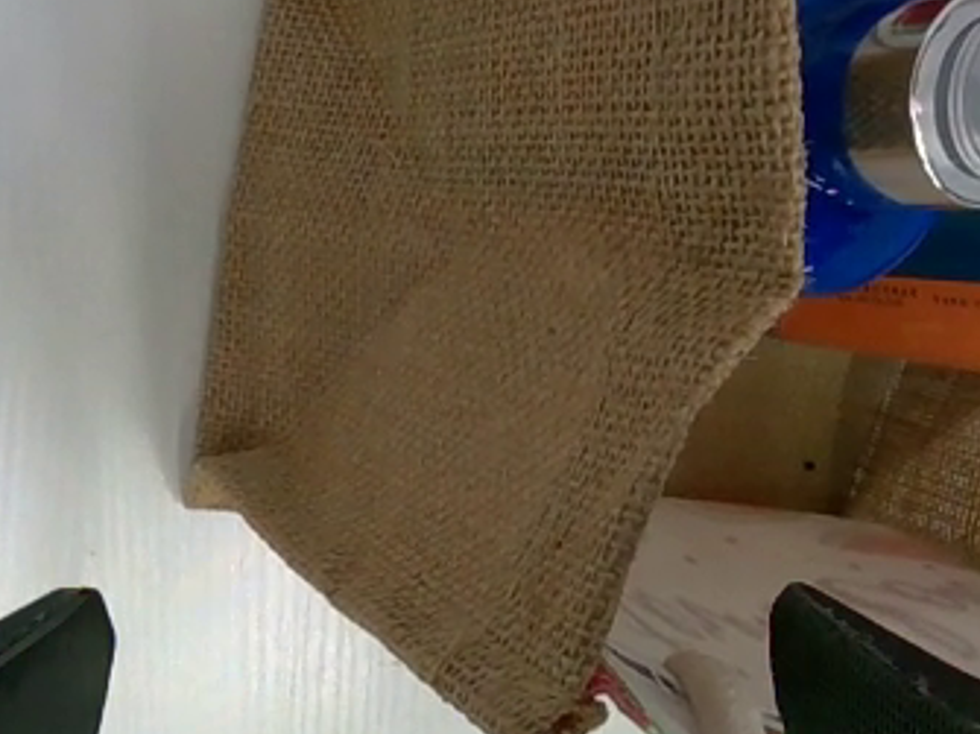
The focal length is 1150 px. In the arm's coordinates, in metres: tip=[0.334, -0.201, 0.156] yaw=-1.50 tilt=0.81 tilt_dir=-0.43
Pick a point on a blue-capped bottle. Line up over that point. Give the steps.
Blue-capped bottle: pixel (943, 95)
Going straight down, the gripper lands at: (181, 465)
Error right in the picture ≈ 0.059 m
Error up in the picture ≈ 0.066 m
Picture right, in the arm's axes = (cos(yaw), sin(yaw)) = (cos(-1.50), sin(-1.50)) = (0.071, -0.997)
Picture up, in the arm's axes = (-sin(yaw), cos(yaw)) = (0.997, 0.071)
Move = error right × picture right + error up × picture up = 0.059 × (0.071, -0.997) + 0.066 × (0.997, 0.071) = (0.070, -0.054) m
Target = tip + move = (0.334, -0.201) + (0.070, -0.054) = (0.404, -0.255) m
Length of the move = √(0.070² + (-0.054)²) = 0.088 m
Lined up already (within 0.02 m)? 0.088 ≥ 0.02, so no
